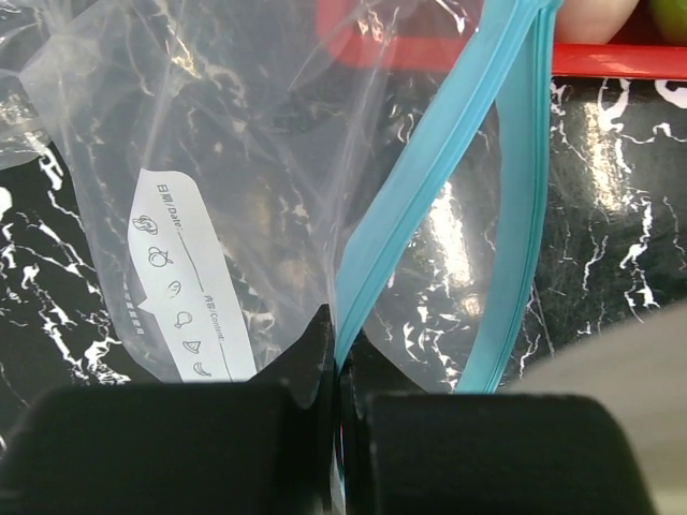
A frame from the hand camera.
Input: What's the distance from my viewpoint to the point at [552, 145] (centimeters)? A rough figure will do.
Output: 28 centimeters.
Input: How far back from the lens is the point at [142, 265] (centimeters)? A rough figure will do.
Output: 31 centimeters or so.
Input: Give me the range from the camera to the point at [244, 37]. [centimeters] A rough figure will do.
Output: 27 centimeters from the camera.
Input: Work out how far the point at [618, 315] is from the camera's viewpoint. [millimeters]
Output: The camera is 322 millimeters from the point at [618, 315].
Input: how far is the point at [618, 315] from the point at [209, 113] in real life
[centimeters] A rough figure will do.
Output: About 34 centimeters, straight-line.
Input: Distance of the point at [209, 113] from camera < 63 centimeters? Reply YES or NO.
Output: YES
